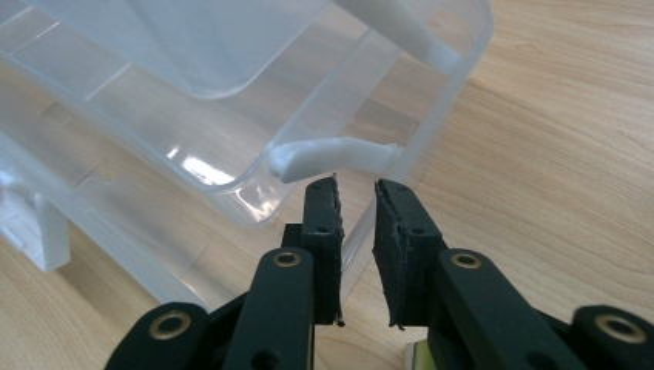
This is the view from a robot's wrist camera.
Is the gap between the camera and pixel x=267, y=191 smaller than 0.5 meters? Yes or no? yes
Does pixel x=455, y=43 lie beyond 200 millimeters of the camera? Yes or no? yes
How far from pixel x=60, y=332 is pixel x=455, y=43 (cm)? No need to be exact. The real-world distance between pixel x=455, y=43 and pixel x=60, y=332 is approximately 36 centimeters.
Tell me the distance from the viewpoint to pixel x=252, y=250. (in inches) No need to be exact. The distance from the camera to pixel x=252, y=250 is 8 inches.
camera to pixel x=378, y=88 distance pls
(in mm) Along the camera's viewing axis, pixel x=378, y=88 is 272 millimeters out.
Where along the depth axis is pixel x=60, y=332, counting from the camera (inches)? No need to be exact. The distance from the camera to pixel x=60, y=332 is 8 inches.
